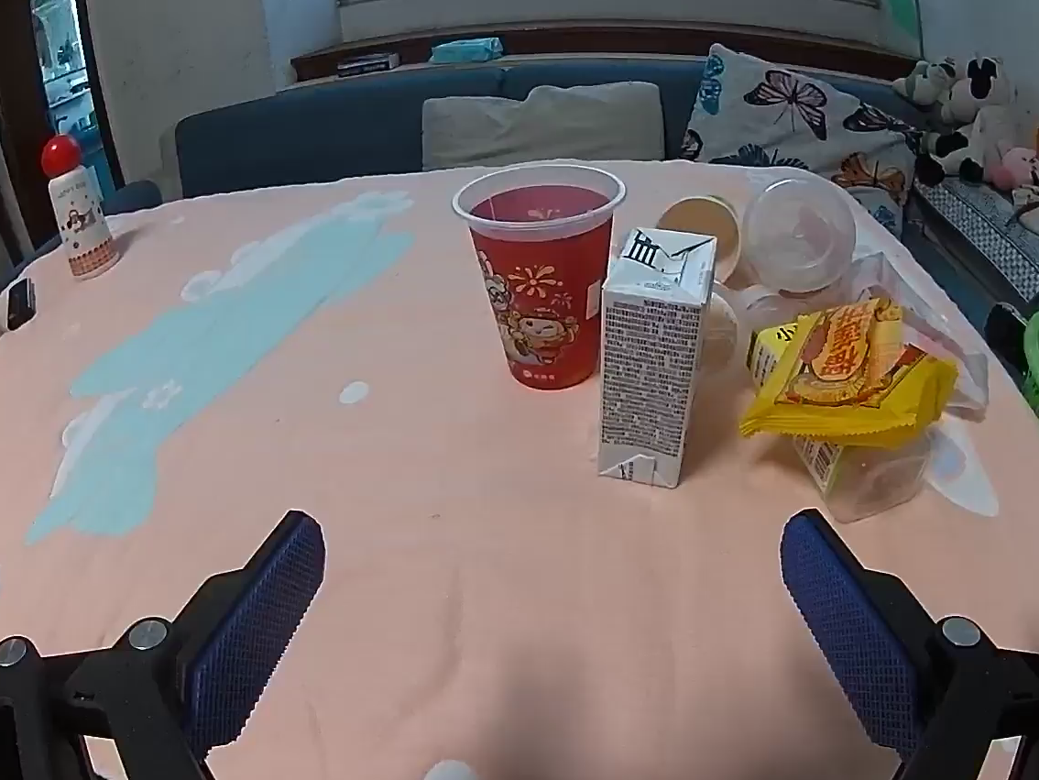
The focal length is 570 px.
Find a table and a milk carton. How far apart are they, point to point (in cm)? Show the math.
Table: at (458, 614), depth ≈ 21.8 cm
Milk carton: at (655, 357), depth ≈ 22.6 cm
Difference across the image ≈ 13.5 cm
Depth difference = 22.6 − 21.8 = 0.8 cm
Straight-line distance = √(difference across the image² + depth difference²) = √(13.5² + 0.8²) = 13.5 cm
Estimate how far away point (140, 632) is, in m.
0.062
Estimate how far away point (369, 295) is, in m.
0.446
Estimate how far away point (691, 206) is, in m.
0.390
